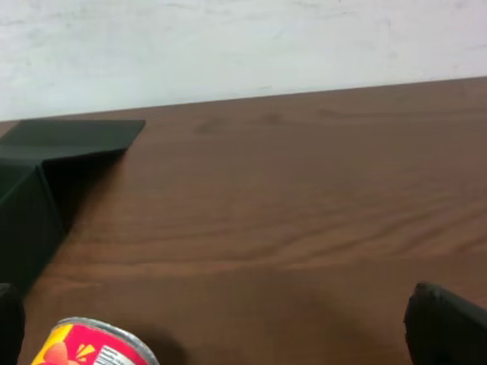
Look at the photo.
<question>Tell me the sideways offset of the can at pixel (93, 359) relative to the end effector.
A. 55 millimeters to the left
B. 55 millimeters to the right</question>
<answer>A.</answer>
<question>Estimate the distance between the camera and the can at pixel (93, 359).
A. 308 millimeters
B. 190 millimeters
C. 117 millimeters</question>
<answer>B.</answer>
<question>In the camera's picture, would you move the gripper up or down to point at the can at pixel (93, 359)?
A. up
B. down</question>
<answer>B.</answer>
